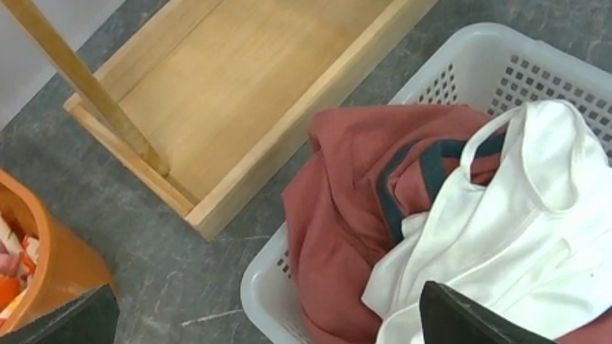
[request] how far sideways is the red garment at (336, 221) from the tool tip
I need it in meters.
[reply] 0.054 m to the right
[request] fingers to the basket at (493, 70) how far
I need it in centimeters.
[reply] 44.2 cm
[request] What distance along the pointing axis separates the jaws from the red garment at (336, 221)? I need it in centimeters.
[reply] 20.4 cm
